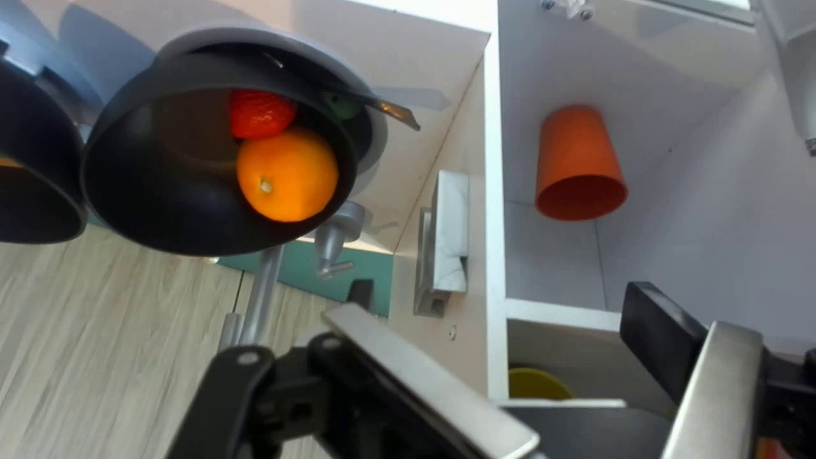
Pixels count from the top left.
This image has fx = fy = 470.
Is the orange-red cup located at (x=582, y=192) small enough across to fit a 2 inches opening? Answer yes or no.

no

